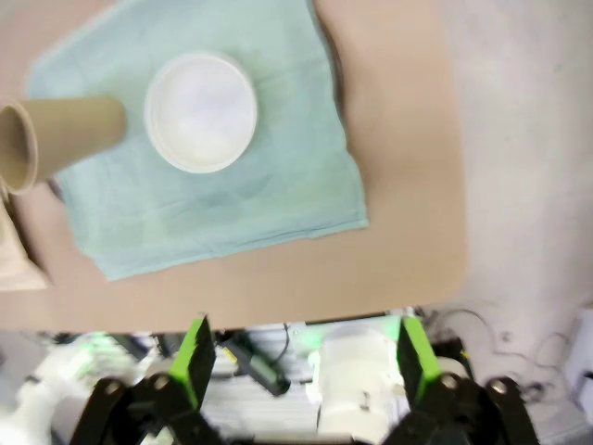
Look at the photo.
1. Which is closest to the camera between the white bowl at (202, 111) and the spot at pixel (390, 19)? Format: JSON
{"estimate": "spot at pixel (390, 19)"}
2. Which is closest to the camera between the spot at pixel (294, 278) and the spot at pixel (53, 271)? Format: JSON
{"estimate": "spot at pixel (294, 278)"}
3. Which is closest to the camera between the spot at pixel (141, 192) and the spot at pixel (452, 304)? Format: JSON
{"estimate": "spot at pixel (141, 192)"}
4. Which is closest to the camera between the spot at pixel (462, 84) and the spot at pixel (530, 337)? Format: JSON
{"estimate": "spot at pixel (462, 84)"}
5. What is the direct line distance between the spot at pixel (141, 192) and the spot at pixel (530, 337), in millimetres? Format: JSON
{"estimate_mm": 1885}
